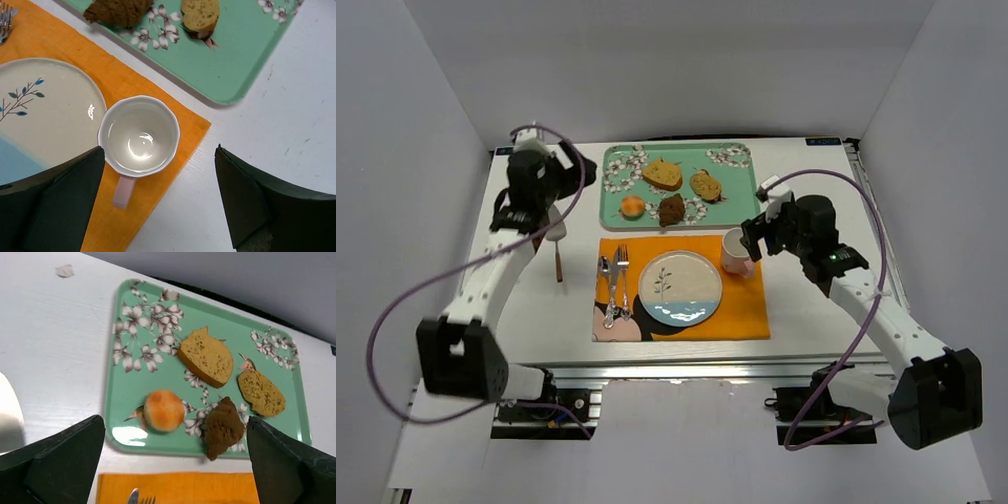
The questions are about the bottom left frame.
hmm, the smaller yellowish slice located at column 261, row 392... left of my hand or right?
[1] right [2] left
[1] right
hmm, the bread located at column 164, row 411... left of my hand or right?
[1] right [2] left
[2] left
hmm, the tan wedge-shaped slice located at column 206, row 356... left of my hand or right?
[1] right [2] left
[1] right
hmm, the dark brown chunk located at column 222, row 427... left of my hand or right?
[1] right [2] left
[1] right
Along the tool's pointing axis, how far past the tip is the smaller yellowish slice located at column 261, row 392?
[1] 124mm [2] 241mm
[2] 241mm
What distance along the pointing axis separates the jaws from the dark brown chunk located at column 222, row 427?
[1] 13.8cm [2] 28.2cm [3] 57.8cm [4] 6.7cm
[1] 13.8cm
